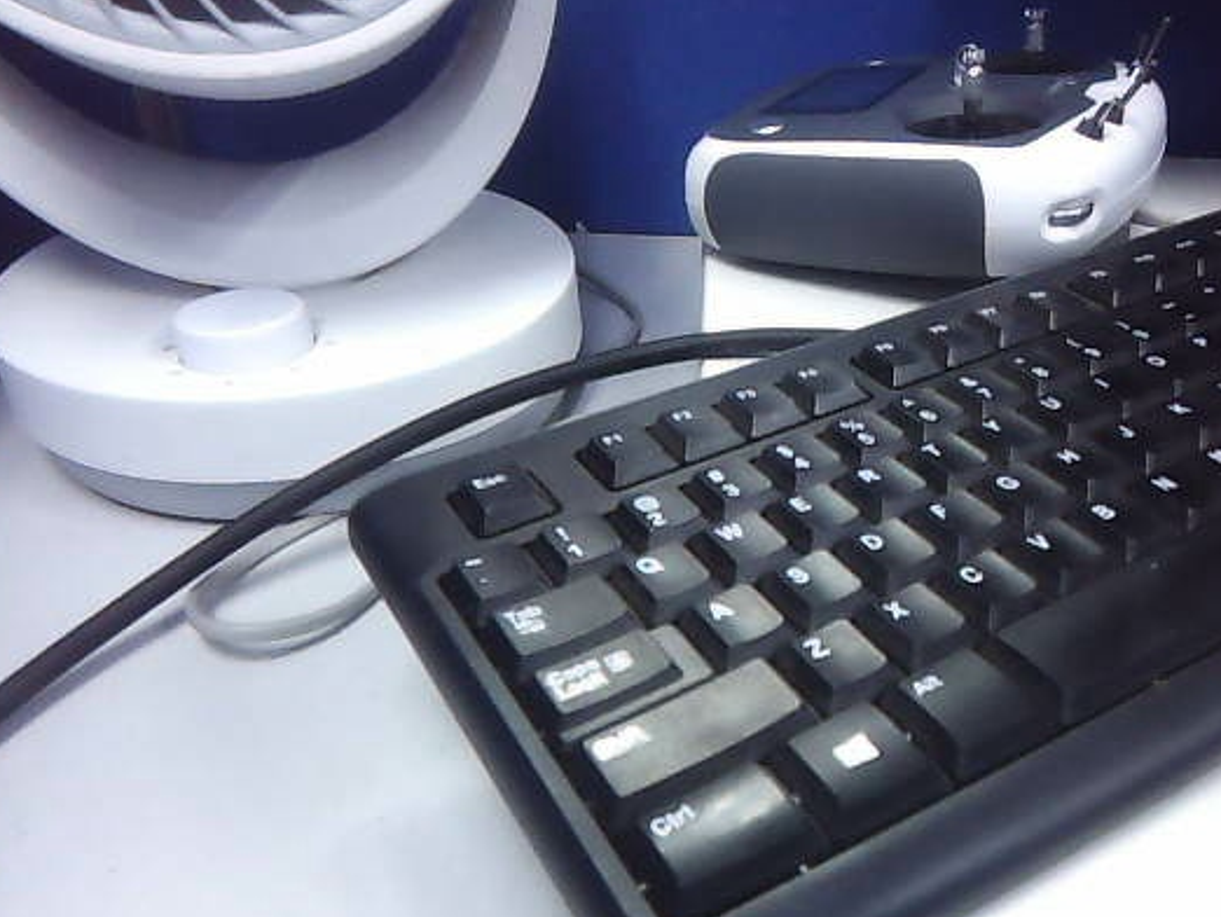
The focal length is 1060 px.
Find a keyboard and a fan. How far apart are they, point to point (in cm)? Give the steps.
Keyboard: at (805, 639), depth: about 19.1 cm
Fan: at (230, 319), depth: about 32.8 cm
Gap across the image: about 18.9 cm
Depth gap = 32.8 - 19.1 = 13.7 cm
Distance = sqrt(gap across the image^2 + depth gap^2) = sqrt(18.9^2 + 13.7^2) = 23.3 cm
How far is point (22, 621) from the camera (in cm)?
30.5
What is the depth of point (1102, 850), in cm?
18.1
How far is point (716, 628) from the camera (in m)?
0.193
